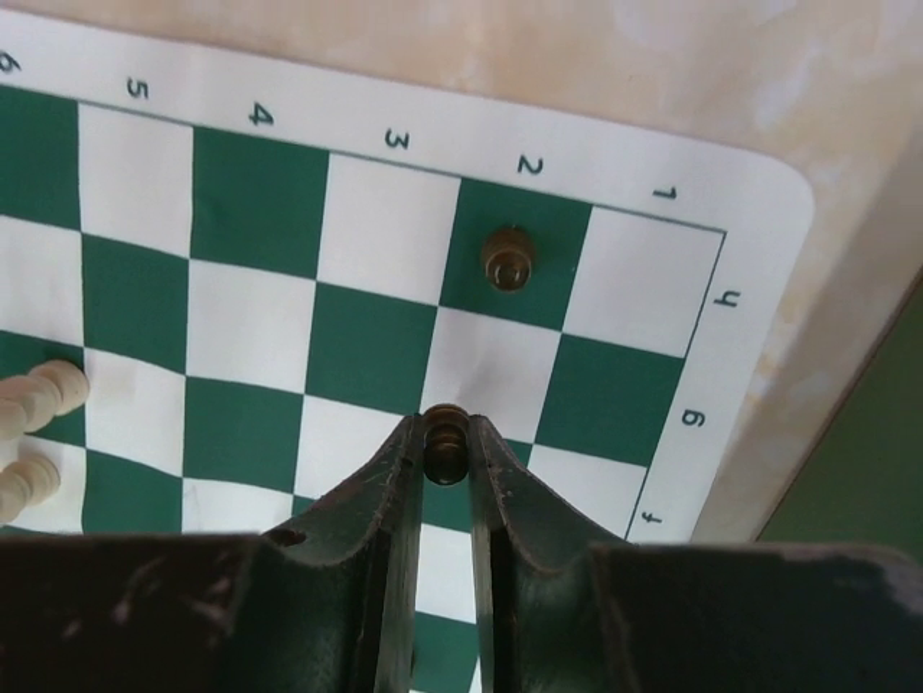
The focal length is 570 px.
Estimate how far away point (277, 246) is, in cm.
16.4
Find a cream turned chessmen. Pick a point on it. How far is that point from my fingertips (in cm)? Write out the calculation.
Where the fingertips would meet: at (447, 428), depth ≈ 14.9 cm
Cream turned chessmen: at (52, 390), depth ≈ 17.0 cm
Forward = object depth − fingertip depth = 17.0 − 14.9 = 2.1 cm
Right of the fingertips ≈ -12.0 cm
Down from the fingertips ≈ -0.8 cm
Straight-line distance = √(forward² + right² + down²) = √(2.1² + (-12.0)² + (-0.8)²) = 12.2 cm
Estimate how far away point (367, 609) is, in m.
0.050
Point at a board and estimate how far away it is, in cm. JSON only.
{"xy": [245, 237], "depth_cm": 16.4}
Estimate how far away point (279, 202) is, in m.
0.161
